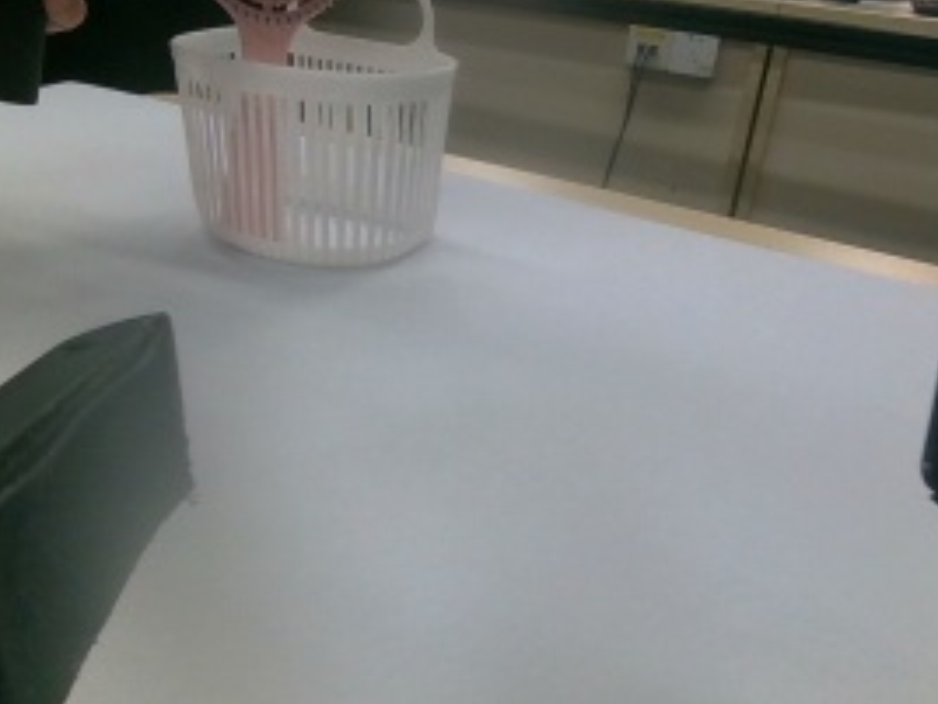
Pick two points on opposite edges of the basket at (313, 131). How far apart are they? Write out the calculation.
Real size ≈ 12.6 cm
Edges: (188, 131), (451, 91)
Size in the image = √((451 - 188)² + (131 - 91)²) = 266 px
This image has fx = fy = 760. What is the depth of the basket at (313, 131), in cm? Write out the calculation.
Depth = focal length · real size / size in the image = 760 · 12.6 / 266 = 36.0 cm
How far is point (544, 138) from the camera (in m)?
1.629
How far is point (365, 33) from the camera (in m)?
1.716
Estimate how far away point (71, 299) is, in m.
0.320
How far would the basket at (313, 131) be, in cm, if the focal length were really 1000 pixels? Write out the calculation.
Depth = focal length · real size / size in the image = 1000 · 12.6 / 266 = 47.4 cm
